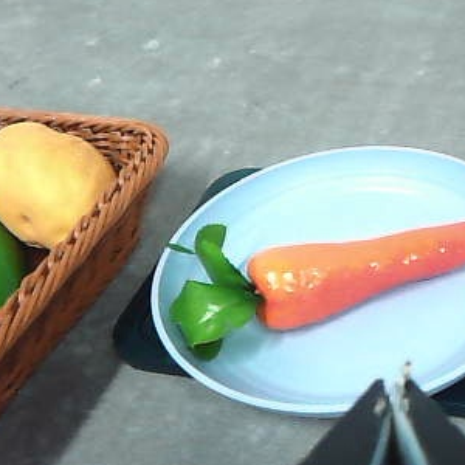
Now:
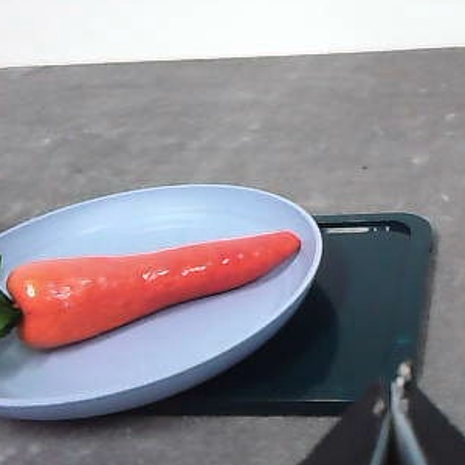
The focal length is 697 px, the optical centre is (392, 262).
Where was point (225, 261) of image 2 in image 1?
[442, 250]
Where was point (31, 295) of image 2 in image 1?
[272, 285]
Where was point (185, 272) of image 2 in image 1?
[406, 260]
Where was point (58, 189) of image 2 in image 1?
[240, 125]
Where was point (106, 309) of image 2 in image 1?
[337, 298]
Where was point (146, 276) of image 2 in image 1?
[371, 266]
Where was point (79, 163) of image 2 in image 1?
[255, 93]
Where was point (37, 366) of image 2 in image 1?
[274, 346]
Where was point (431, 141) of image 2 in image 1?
out of view
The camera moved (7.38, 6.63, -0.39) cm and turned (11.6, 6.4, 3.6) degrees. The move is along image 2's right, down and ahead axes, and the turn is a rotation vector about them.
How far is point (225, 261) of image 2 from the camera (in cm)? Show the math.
In image 1: (442, 250)
Lens distortion: small
Corrected for the turn = (442, 250) rotated by (-11.6, -6.4, -3.6) degrees = (368, 392)
Parallax in x = 368 − 225 = 143 px
Pixels from centre = 368 − 392 = -24 px
Depth = (focal length × move right − pixels from centre × move ahead) ÷ parallax = (697 × 7.38 − (-24) × (-0.39)) ÷ 143 = (5143.86 − 9.36) ÷ 143 = 5134.5 ÷ 143 = 35.9 cm
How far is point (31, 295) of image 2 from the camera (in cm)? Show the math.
In image 1: (272, 285)
Lens distortion: small
Corrected for the turn = (272, 285) rotated by (-11.6, -6.4, -3.6) degrees = (191, 442)
Parallax in x = 191 − 31 = 160 px
Pixels from centre = 191 − 392 = -201 px
Depth = (focal length × move right − pixels from centre × move ahead) ÷ parallax = (697 × 7.38 − (-201) × (-0.39)) ÷ 160 = (5143.86 − 78.39) ÷ 160 = 5065.47 ÷ 160 = 31.7 cm
